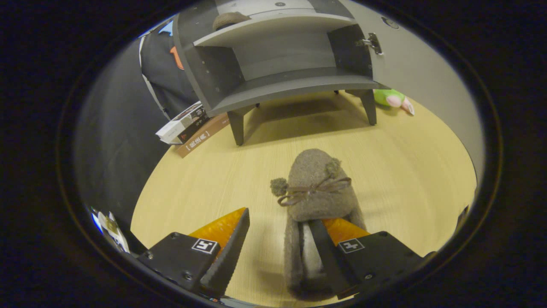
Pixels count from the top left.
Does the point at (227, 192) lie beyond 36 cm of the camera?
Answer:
No.
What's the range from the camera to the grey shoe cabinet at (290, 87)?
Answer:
21.3 cm.
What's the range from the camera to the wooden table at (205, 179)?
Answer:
28.9 cm.
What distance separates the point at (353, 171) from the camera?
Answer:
20.7 cm.
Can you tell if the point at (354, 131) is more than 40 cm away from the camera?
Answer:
No.
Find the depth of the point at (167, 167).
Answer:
40.1 cm.
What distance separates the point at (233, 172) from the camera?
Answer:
28.5 cm.
